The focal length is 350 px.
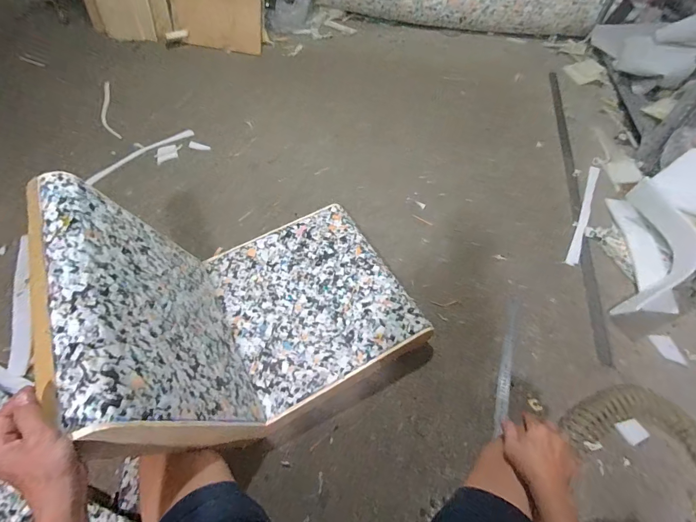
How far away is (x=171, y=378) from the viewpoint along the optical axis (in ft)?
1.83

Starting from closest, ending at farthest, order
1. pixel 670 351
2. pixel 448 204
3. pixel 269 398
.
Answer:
pixel 269 398 → pixel 670 351 → pixel 448 204

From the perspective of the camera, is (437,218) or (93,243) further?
(437,218)

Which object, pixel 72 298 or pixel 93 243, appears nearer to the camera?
pixel 72 298

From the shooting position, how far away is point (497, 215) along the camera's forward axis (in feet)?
4.05

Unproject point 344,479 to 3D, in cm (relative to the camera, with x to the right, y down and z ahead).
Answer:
(-0.7, 49.0, 77.5)

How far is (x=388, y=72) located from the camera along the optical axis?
1854mm

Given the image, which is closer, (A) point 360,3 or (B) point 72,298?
(B) point 72,298

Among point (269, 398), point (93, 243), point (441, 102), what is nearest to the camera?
point (93, 243)

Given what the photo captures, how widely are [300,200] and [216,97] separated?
97.9cm

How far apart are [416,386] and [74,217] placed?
0.82 m

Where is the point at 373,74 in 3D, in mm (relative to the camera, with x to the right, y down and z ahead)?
(139, -1001, 1855)

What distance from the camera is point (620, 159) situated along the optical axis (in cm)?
139.7

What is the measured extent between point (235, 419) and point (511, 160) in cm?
133.5

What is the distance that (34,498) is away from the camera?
351 millimetres

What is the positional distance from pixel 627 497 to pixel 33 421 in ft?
3.59

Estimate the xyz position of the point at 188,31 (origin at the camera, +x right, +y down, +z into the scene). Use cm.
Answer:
(-90.2, -130.0, 195.6)

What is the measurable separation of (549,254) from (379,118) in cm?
95.3

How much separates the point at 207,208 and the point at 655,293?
56.71 inches

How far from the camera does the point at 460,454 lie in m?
0.81

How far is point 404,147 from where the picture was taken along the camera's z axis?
1445 mm

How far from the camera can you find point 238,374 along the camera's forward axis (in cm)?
78.2

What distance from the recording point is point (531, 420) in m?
0.59
